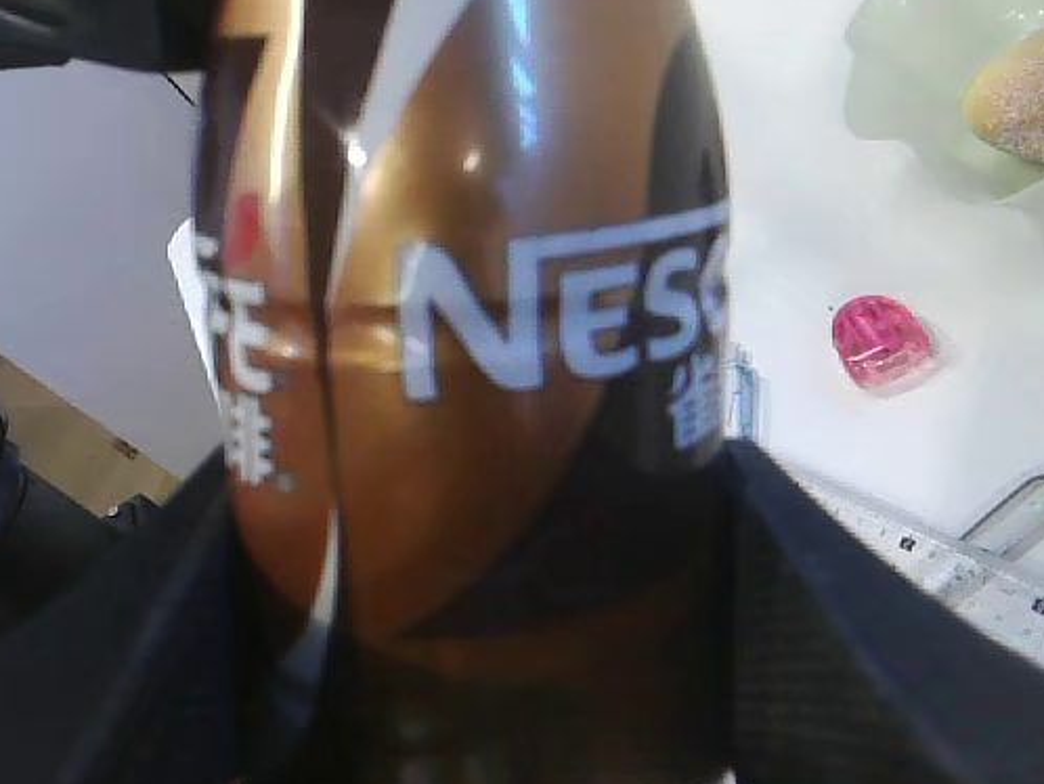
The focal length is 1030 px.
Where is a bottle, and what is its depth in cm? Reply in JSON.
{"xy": [466, 208], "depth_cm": 8.4}
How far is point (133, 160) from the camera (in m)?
1.283
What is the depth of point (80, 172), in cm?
126.6
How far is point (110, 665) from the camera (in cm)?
7.4
